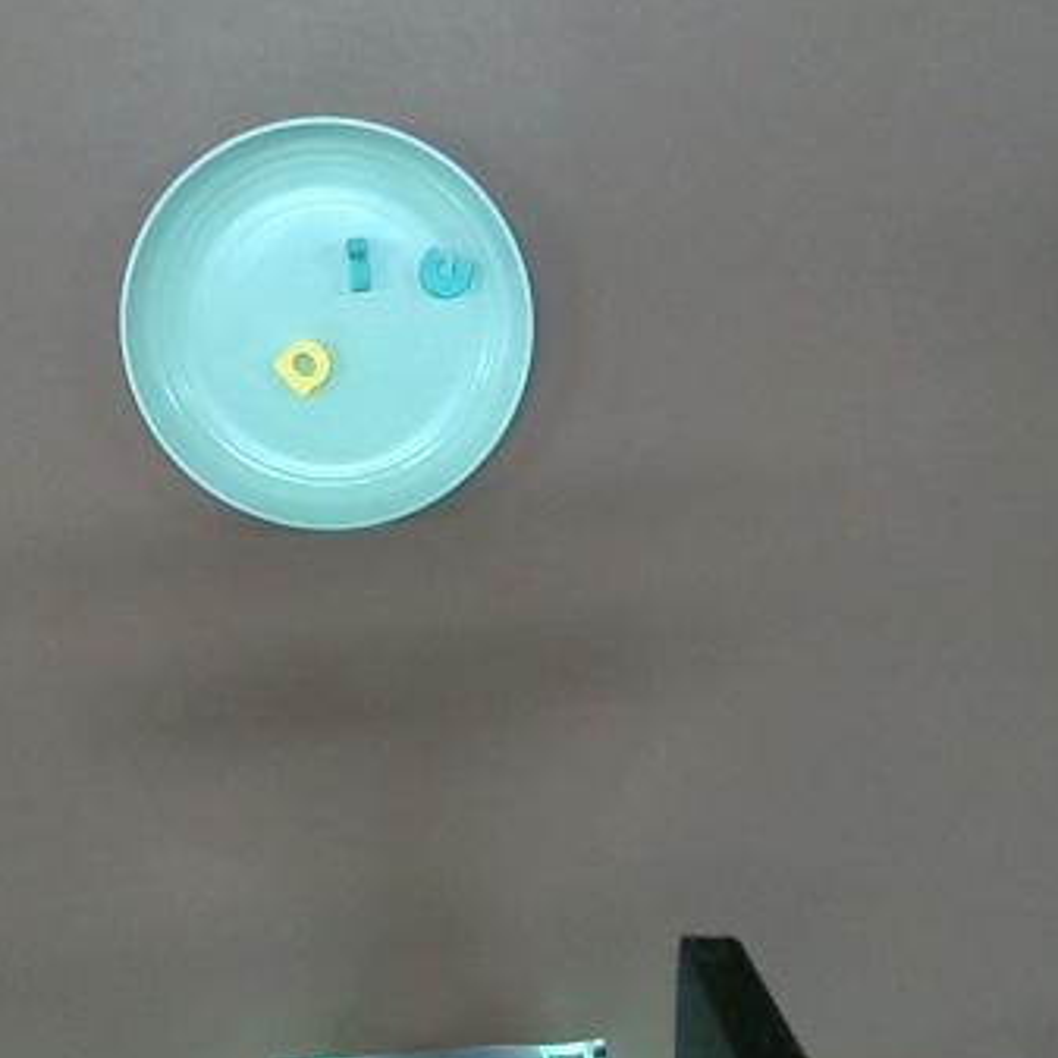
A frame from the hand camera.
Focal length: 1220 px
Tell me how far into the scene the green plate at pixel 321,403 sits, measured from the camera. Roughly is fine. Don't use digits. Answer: Sixty-one centimetres
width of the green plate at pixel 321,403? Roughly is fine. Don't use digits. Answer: Twenty centimetres
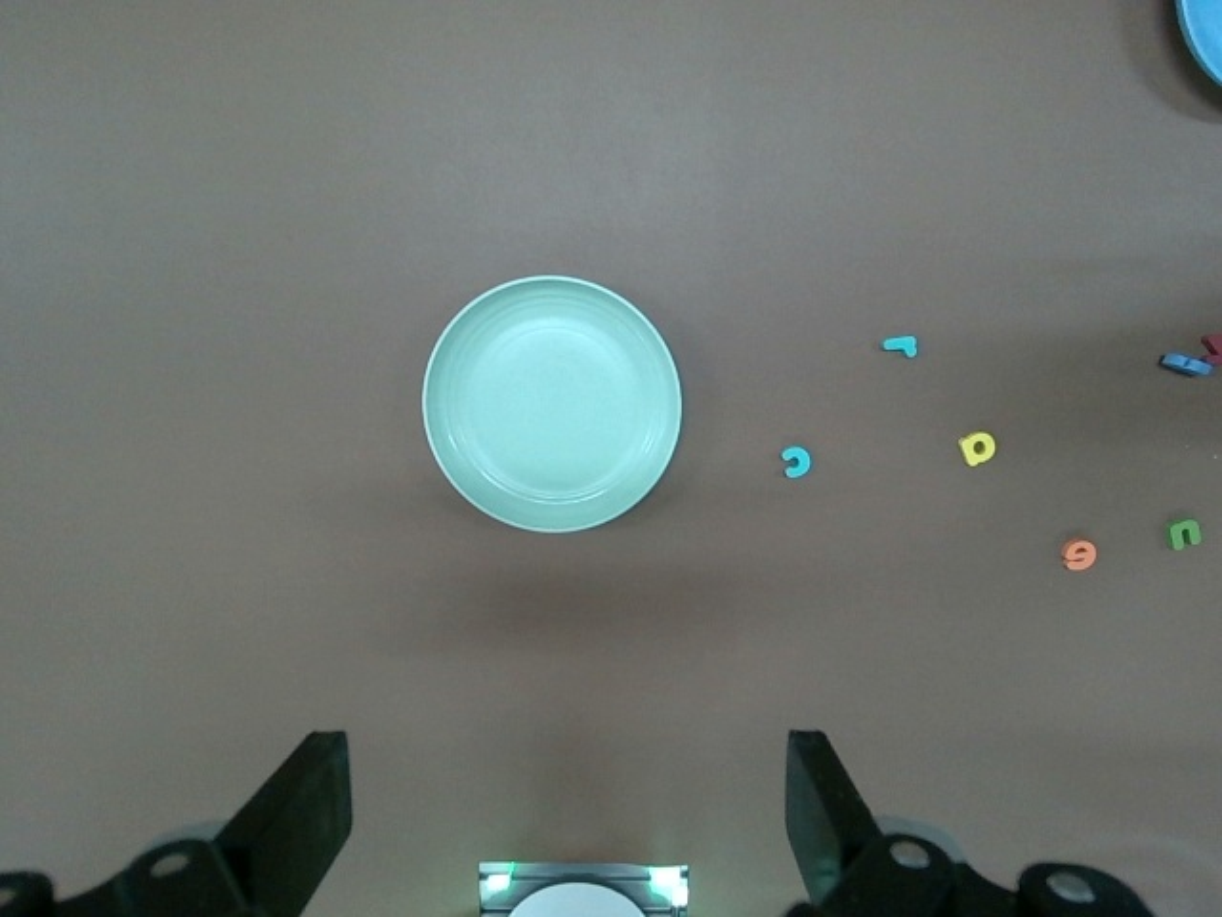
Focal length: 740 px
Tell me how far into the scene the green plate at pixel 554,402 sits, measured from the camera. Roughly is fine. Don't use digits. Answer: Fifty-eight centimetres
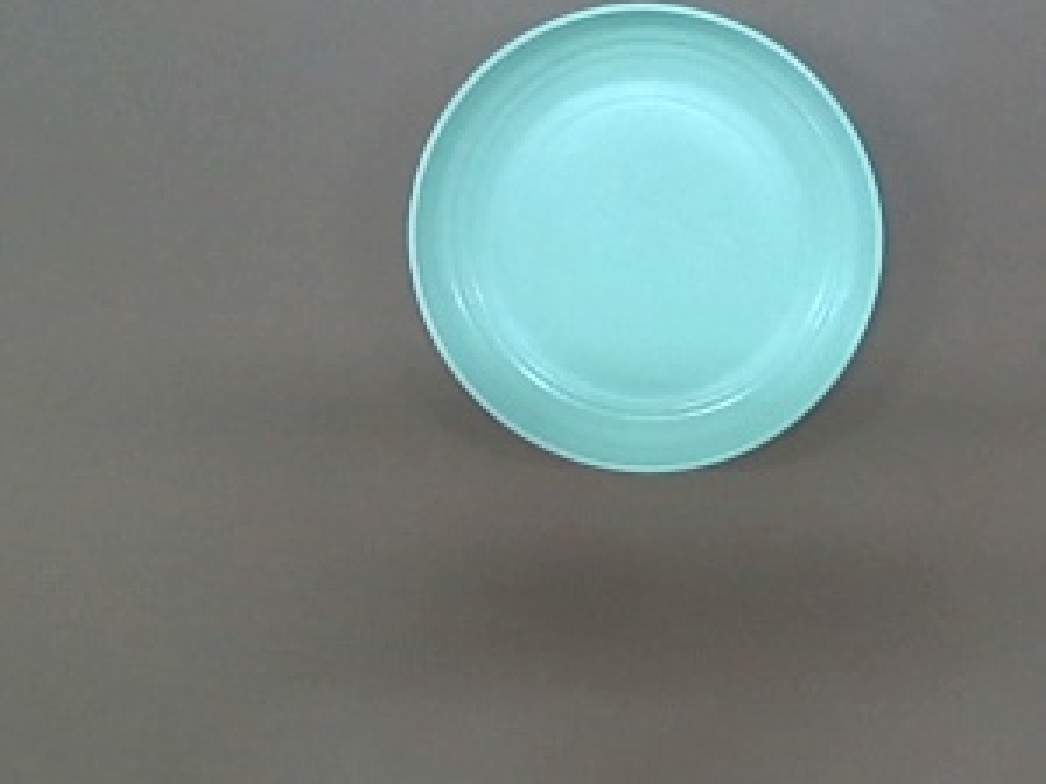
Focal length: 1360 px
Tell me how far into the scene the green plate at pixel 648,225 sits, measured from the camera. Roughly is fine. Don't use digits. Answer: Fifty-nine centimetres
